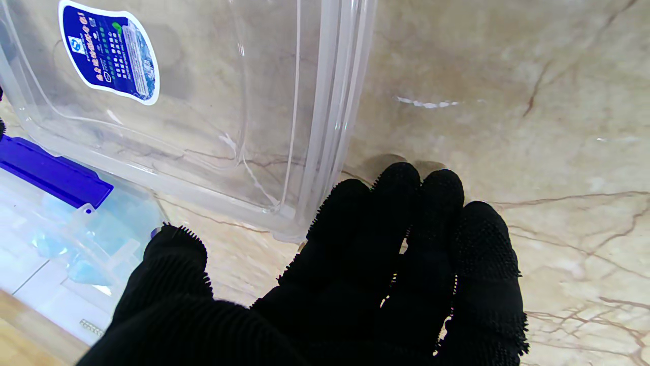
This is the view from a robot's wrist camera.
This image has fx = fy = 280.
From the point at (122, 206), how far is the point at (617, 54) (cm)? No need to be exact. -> 29 cm
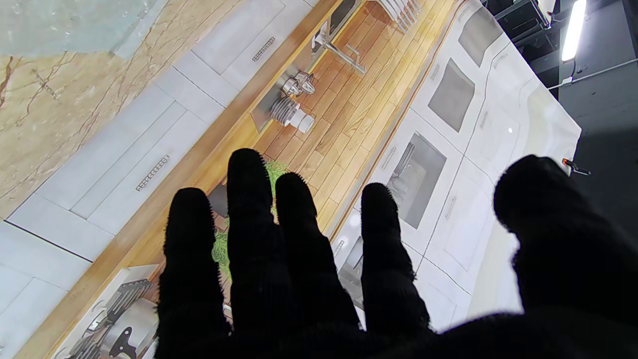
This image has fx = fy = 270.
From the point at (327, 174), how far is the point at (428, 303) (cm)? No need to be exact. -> 37 cm
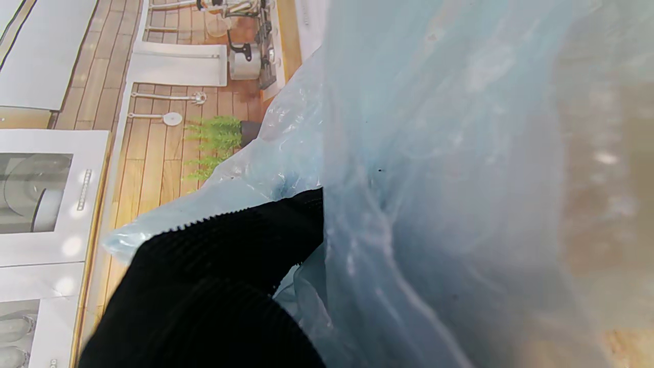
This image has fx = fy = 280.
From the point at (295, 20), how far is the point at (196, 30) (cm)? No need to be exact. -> 21 cm
